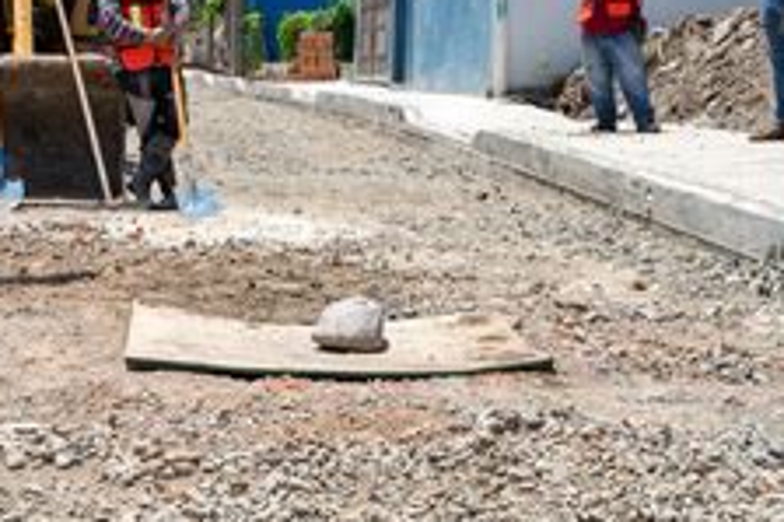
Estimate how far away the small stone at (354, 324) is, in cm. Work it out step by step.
Edge pixels: (311, 328), (386, 328)
Physical size ≈ 23.7 cm
Size in pixels = 386 - 311 = 75 px
Focal length ≈ 1760 px
Depth = focal length × physical size / size in pixels = 1760 × 23.7 / 75 = 556.2 cm
